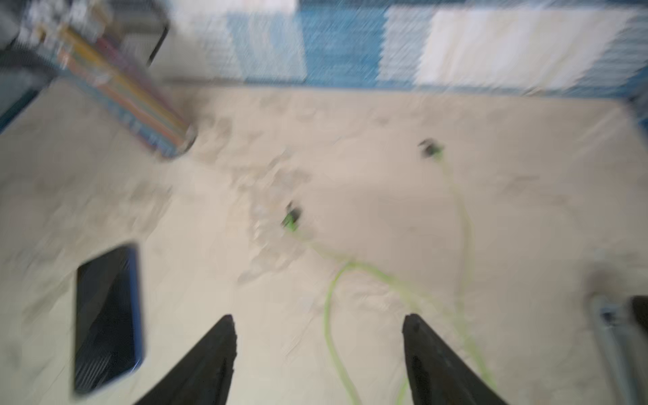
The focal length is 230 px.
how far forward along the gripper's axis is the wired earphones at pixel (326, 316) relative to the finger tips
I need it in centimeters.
Approximately 11.6 cm.
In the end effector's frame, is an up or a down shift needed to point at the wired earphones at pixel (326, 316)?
Down.
